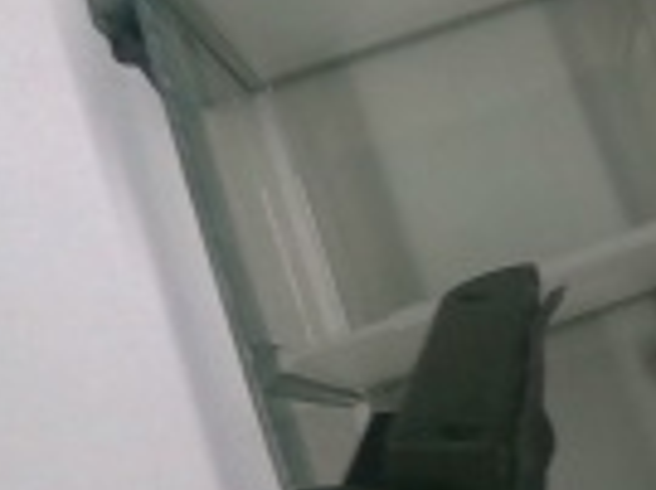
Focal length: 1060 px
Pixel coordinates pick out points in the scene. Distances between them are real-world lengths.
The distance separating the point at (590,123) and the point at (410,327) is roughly 64mm.
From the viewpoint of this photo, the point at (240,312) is 119mm away.
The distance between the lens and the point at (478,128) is 158mm.
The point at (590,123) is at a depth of 154mm.
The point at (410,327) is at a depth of 104mm.
